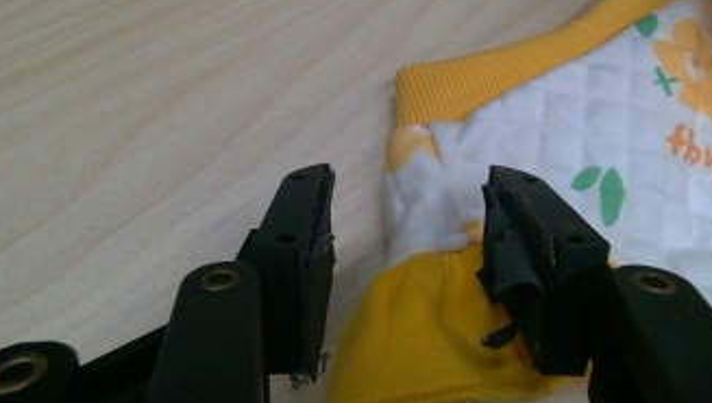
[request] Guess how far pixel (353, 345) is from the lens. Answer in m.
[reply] It's roughly 0.091 metres from the lens.
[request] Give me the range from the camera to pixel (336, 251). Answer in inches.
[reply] 5.1 inches or so.
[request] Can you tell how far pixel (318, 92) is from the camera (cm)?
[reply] Pixel (318, 92) sits about 14.7 centimetres away.
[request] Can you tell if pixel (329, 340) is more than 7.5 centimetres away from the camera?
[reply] Yes
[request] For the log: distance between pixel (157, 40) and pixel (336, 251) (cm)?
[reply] About 9.1 centimetres.
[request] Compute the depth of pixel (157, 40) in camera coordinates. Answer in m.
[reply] 0.152 metres.
